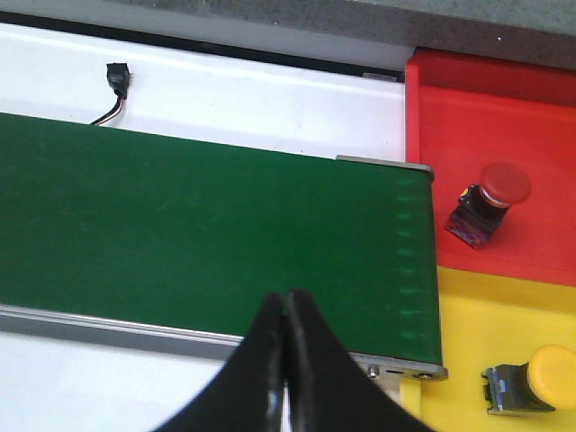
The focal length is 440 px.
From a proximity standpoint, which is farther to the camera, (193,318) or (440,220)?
(440,220)

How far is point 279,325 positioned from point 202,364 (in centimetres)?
25.8

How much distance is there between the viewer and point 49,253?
0.959 ft

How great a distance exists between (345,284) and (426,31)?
0.28 metres

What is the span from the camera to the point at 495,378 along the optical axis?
31.2 cm

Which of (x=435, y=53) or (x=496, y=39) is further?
(x=435, y=53)

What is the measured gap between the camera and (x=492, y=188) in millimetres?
336

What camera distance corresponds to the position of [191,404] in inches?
2.66

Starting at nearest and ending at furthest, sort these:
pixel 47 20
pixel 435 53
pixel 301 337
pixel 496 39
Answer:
pixel 301 337 < pixel 496 39 < pixel 435 53 < pixel 47 20

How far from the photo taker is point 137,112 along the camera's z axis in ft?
1.47

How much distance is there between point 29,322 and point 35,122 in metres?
0.15

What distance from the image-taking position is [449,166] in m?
0.44

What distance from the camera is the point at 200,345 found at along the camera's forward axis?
28.4cm

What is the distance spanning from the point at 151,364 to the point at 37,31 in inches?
15.59

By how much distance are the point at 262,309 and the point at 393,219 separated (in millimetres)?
238

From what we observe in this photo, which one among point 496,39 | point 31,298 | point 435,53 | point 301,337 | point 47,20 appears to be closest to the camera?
point 301,337

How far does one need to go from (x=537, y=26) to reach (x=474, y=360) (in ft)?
1.01

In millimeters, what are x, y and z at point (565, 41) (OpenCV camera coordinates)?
(265, -155, 422)

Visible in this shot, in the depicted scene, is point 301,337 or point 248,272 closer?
point 301,337

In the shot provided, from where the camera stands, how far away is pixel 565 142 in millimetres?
466

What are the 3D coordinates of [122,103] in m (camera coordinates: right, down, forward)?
(-0.164, -0.104, 0.450)

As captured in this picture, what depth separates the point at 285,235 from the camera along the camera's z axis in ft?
1.02

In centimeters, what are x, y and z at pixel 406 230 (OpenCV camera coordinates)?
(8.7, 1.8, 31.9)
